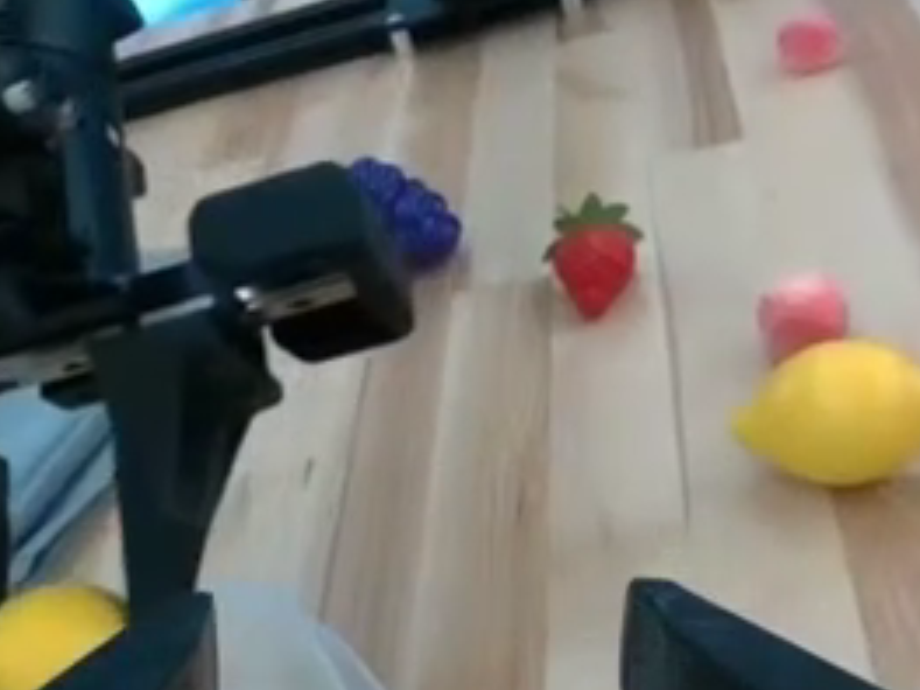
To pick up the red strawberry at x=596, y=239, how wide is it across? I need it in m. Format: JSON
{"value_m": 0.038}
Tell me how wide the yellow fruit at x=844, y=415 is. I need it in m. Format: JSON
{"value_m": 0.045}
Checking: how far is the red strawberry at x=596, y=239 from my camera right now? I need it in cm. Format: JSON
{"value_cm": 44.9}
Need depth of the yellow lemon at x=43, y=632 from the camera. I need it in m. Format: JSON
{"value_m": 0.256}
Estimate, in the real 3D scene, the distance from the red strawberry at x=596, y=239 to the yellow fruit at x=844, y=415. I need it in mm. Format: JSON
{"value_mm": 144}
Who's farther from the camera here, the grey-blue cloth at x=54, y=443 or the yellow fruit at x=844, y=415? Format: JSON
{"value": "grey-blue cloth"}
